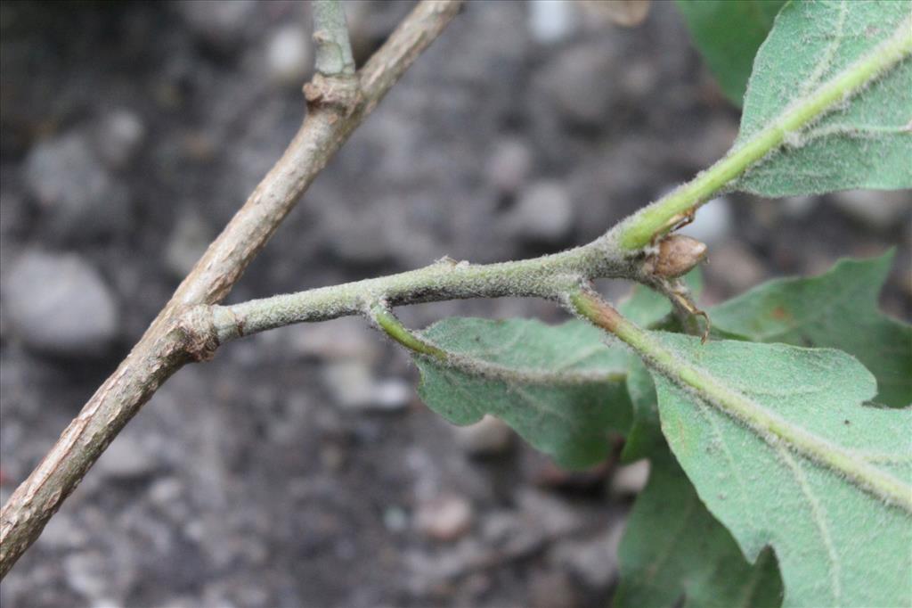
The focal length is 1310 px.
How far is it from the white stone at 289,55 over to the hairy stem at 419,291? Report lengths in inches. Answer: 3.6 in.
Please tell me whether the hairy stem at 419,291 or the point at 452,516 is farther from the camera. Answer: The point at 452,516.
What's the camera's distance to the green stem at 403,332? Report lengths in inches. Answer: 4.8 in.
